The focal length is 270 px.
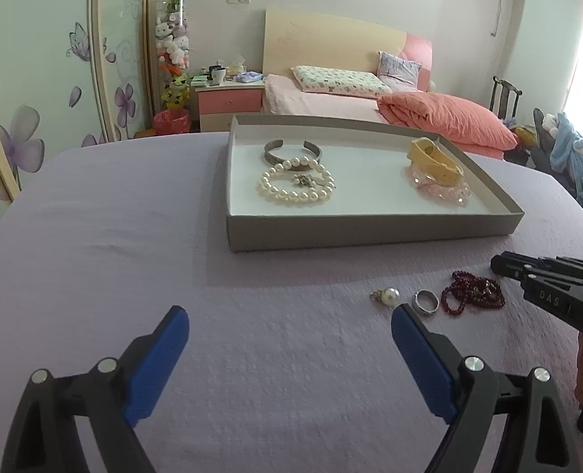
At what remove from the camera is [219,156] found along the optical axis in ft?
1.013

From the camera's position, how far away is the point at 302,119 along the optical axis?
341mm

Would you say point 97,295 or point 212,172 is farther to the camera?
point 212,172

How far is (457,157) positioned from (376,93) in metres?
1.572

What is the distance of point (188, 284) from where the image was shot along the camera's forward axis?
178 mm

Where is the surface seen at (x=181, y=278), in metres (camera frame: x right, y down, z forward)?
(-0.078, 0.030, 0.181)

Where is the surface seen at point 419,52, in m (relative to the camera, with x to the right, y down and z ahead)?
(1.135, -1.629, 1.806)

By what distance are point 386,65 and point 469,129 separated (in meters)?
1.128

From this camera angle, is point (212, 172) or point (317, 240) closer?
point (317, 240)

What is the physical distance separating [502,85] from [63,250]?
10.109ft

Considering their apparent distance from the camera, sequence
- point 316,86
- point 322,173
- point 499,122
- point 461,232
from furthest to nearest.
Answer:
point 316,86 > point 499,122 > point 322,173 > point 461,232

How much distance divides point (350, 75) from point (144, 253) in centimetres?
203.9

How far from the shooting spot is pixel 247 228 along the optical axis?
0.613 feet

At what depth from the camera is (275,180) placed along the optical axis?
0.276 metres

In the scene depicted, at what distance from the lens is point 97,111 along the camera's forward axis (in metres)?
0.982

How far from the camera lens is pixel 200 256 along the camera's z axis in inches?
7.74

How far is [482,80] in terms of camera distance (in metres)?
2.073

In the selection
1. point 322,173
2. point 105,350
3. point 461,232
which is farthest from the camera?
point 322,173

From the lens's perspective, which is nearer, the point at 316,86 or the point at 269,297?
the point at 269,297

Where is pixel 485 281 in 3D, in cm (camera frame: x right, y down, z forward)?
(16.8, 3.9, 19.1)

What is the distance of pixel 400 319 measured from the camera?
10.1cm

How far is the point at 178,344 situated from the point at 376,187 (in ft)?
0.839

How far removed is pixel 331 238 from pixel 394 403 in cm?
12.6
